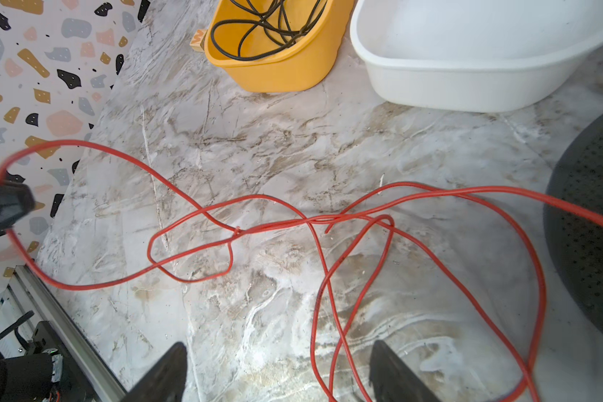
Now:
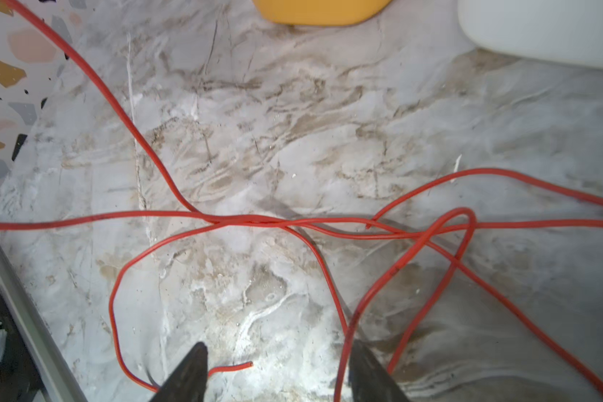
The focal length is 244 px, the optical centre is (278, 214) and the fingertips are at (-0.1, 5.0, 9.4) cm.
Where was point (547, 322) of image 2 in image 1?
[443, 280]
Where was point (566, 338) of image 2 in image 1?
[454, 288]
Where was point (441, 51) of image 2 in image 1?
[365, 104]
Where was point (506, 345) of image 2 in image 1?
[420, 299]
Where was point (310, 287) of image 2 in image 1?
[292, 282]
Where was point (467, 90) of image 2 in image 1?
[384, 130]
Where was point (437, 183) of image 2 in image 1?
[369, 195]
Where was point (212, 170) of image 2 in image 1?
[216, 205]
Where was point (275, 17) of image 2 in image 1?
[251, 88]
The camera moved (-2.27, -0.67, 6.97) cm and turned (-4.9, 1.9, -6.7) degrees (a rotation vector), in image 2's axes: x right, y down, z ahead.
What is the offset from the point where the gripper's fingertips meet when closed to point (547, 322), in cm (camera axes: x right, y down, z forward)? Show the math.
In image 1: (443, 280)
Lens distortion: small
With the camera's turn undone = (443, 280) rotated by (4.9, -1.9, 6.7) degrees = (421, 274)
Parallax in x = 421 - 547 = -126 px
Pixels from centre = 421 - 278 = 143 px
Depth = (focal length · move right - pixels from centre · move ahead) / parallax = (244 · (-2.27) - 143 · 6.97) / (-126) = (-553.88 - 996.71) / (-126) = -1550.59 / (-126) = 12.3 cm
Right of the camera ≈ 13.6 cm
Down from the camera ≈ 5.1 cm
Offset = (right, down, depth) - fingertips = (13.6, 5.1, 12.3) - (-0.1, 5.0, 9.4) = (13.7, 0.1, 2.9) cm
If I closed now, would that point be between the fingertips? no
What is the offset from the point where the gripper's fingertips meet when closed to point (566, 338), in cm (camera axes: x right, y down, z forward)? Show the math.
In image 1: (454, 288)
Lens distortion: small
With the camera's turn undone = (454, 288) rotated by (4.9, -1.9, 6.7) degrees = (430, 283)
Parallax in x = 430 - 566 = -136 px
Pixels from centre = 430 - 278 = 152 px
Depth = (focal length · move right - pixels from centre · move ahead) / parallax = (244 · (-2.27) - 152 · 6.97) / (-136) = (-553.88 - 1059.44) / (-136) = -1613.32 / (-136) = 11.9 cm
Right of the camera ≈ 14.0 cm
Down from the camera ≈ 5.6 cm
Offset = (right, down, depth) - fingertips = (14.0, 5.6, 11.9) - (-0.1, 5.0, 9.4) = (14.1, 0.6, 2.5) cm
If I closed now, would that point be between the fingertips? no
